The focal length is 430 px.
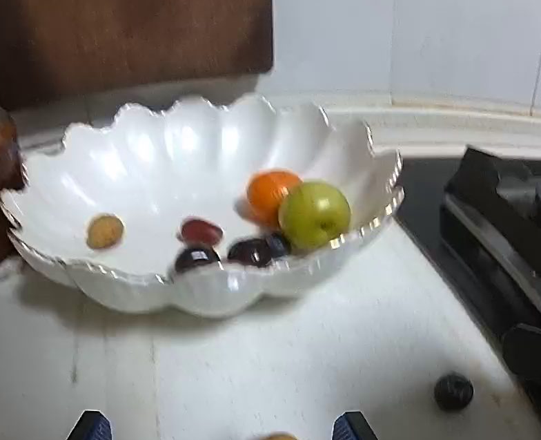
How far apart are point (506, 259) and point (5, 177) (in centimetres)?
38.7

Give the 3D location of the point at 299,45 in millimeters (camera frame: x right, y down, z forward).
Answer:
(34, -187, 427)

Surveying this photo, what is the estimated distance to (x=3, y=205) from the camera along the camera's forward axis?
0.795ft

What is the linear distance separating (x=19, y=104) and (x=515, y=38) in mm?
594

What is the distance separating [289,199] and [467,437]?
0.592 ft

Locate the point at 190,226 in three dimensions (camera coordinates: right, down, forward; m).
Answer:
(-0.057, 0.004, 0.300)

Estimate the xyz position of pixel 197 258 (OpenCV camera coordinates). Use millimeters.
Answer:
(-45, 24, 260)

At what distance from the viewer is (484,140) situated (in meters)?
0.53

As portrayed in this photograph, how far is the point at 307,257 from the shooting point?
20.3 centimetres

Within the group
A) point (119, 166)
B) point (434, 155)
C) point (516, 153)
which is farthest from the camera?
point (516, 153)

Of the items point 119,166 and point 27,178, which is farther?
point 119,166

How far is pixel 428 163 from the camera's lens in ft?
1.47

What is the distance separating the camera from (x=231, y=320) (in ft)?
0.83

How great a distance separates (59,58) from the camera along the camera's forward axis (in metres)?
0.34

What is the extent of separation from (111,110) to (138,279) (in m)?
0.28

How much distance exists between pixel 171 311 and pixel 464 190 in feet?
0.85

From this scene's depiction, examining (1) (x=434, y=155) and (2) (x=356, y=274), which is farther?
(1) (x=434, y=155)

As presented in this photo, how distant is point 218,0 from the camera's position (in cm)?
35.2

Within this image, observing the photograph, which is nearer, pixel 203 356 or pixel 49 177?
pixel 203 356

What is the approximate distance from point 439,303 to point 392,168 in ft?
0.32

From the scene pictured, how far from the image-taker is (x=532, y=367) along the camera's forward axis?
0.12 meters

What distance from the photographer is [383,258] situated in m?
0.31

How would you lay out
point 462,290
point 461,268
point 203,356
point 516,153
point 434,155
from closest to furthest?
point 203,356
point 462,290
point 461,268
point 434,155
point 516,153
